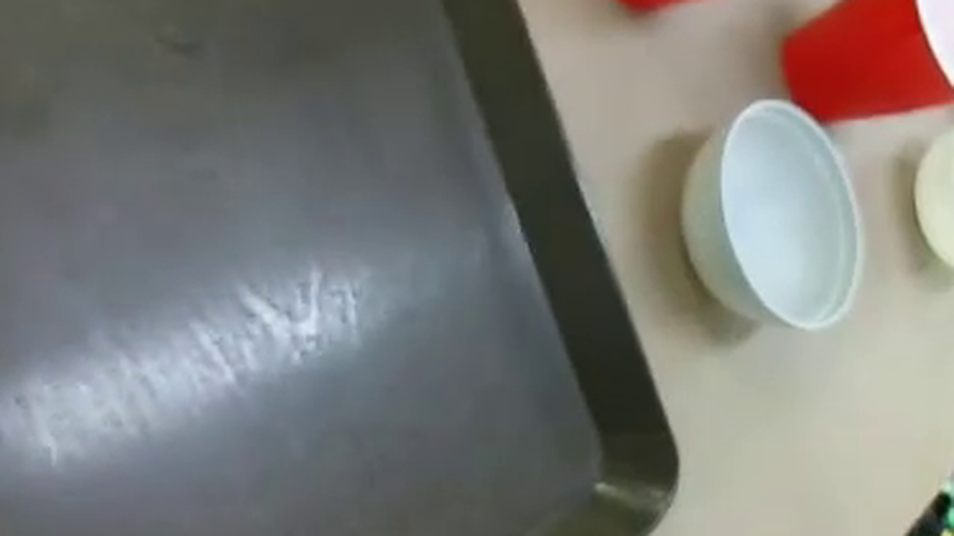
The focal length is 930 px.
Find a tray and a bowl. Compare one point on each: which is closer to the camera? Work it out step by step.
Tray: at (223, 322), depth ≈ 29.5 cm
Bowl: at (771, 215), depth ≈ 47.9 cm
Depths: 29.5 < 47.9
Answer: tray
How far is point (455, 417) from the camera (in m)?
0.355
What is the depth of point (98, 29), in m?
0.278
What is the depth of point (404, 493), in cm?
33.2
